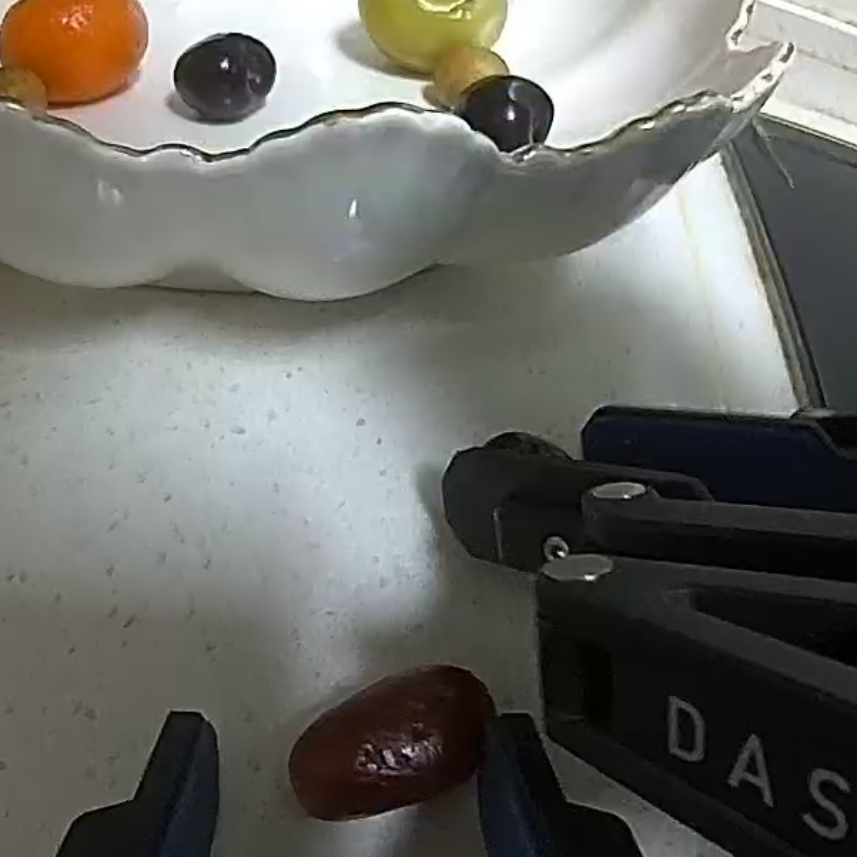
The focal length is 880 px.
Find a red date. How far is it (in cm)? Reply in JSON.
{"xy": [387, 759], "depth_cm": 11.9}
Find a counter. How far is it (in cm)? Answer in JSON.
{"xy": [16, 544], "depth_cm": 15.0}
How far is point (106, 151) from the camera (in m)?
0.12
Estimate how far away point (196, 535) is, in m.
0.15
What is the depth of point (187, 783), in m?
0.10
